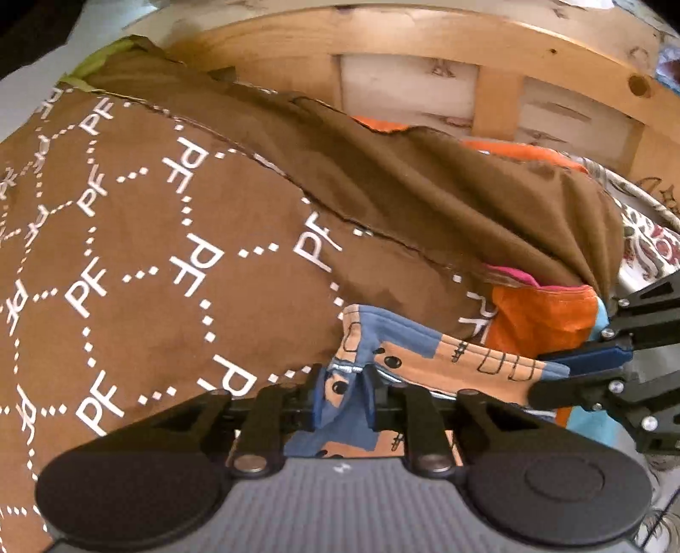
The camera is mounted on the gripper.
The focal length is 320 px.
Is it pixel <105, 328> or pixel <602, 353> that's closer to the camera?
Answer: pixel <602, 353>
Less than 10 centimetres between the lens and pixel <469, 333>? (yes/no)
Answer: no
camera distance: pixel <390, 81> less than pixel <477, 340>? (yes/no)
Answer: no
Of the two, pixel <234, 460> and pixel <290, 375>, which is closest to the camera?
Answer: pixel <234, 460>
